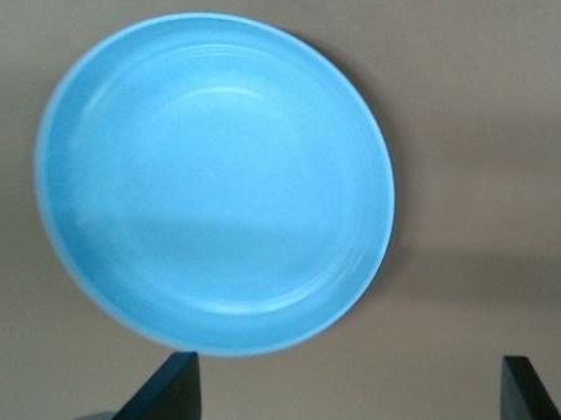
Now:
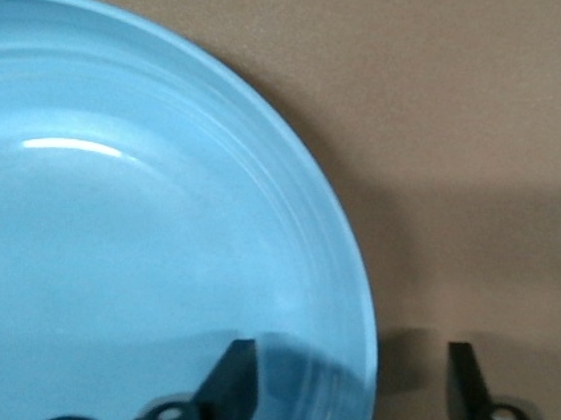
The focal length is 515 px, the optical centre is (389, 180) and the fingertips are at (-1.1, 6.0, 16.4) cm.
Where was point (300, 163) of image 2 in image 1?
[355, 101]
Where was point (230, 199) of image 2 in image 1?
[317, 119]
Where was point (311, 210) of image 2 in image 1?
[361, 127]
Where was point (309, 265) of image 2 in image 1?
[360, 160]
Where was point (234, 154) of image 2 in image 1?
[319, 95]
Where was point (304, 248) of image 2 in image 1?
[357, 149]
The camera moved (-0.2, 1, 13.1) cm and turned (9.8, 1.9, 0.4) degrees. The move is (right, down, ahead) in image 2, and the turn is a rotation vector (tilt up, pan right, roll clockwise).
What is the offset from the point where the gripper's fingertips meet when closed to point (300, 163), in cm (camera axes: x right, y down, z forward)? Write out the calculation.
Same point in image 1: (355, 101)
Lens distortion: small
With the camera's turn undone = (355, 101) rotated by (-9.8, -1.9, -0.4) degrees = (338, 190)
Parallax in x = 338 − 300 = 38 px
Pixels from centre = 338 − 389 = -51 px
Depth = (focal length × move right − pixels from centre × move ahead) / parallax = (515 × (-0.2) − (-51) × 13.1) / 38 = (-103 − (-668.1)) / 38 = 565.1 / 38 = 14.9 cm
Right of the camera = (x − centre x) × depth / focal length = (300 − 389) × 14.9 / 515 = -2.6 cm
Down from the camera = (y − centre y) × depth / focal length = (163 − 180) × 14.9 / 515 = -0.5 cm
Offset = (right, down, depth) − fingertips = (-2.6, -0.5, 14.9) − (-1.1, 6.0, 16.4) = (-1.5, -6.5, -1.5) cm
Between the fingers? no
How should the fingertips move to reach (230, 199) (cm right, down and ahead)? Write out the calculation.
Same point in image 1: (317, 119)
Lens distortion: small
With the camera's turn undone = (317, 119) rotated by (-9.8, -1.9, -0.4) degrees = (300, 208)
Parallax in x = 300 − 230 = 70 px
Pixels from centre = 300 − 389 = -89 px
Depth = (focal length × move right − pixels from centre × move ahead) / parallax = (515 × (-0.2) − (-89) × 13.1) / 70 = (-103 − (-1165.9)) / 70 = 1062.9 / 70 = 15.2 cm
Right of the camera = (x − centre x) × depth / focal length = (230 − 389) × 15.2 / 515 = -4.7 cm
Down from the camera = (y − centre y) × depth / focal length = (199 − 180) × 15.2 / 515 = 0.6 cm
Offset = (right, down, depth) − fingertips = (-4.7, 0.6, 15.2) − (-1.1, 6.0, 16.4) = (-3.6, -5.4, -1.2) cm
Between the fingers? no
